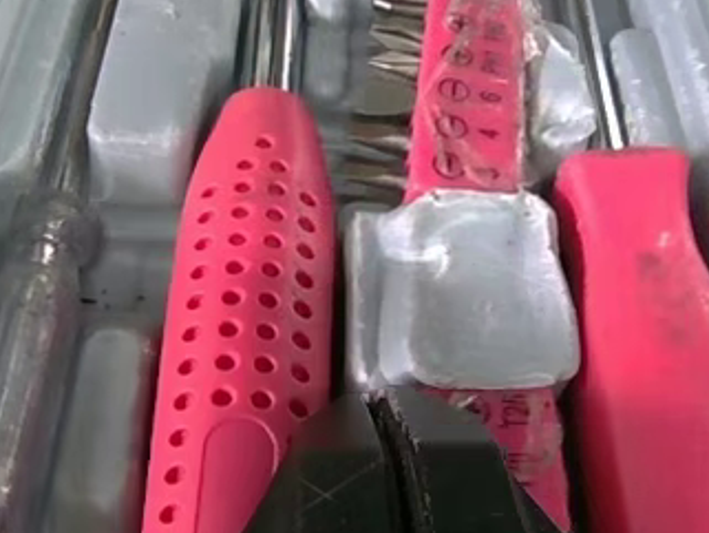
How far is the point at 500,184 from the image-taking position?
0.425 ft

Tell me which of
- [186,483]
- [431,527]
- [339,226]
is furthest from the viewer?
[339,226]

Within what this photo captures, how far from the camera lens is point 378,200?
0.137 m

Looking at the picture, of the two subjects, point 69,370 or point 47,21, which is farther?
point 47,21

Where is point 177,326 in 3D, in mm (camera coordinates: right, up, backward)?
(-23, -8, -110)

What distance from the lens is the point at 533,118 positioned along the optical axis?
0.142m

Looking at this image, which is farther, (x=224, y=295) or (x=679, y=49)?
(x=679, y=49)

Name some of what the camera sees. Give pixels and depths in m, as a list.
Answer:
- pink-handled hammer (237, 308): 0.110 m

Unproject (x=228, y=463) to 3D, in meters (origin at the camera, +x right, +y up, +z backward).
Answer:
(-0.015, -0.023, -0.098)

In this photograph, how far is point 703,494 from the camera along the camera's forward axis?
99mm

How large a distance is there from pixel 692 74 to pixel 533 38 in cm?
2.6

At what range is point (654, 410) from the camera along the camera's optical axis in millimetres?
106

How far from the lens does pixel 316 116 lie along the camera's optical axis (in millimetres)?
144

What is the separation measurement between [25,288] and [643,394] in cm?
7.9

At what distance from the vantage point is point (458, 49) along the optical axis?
5.67 inches

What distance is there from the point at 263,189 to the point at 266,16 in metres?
0.040

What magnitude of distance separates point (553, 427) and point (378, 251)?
3.4 cm

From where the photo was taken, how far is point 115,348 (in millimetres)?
110
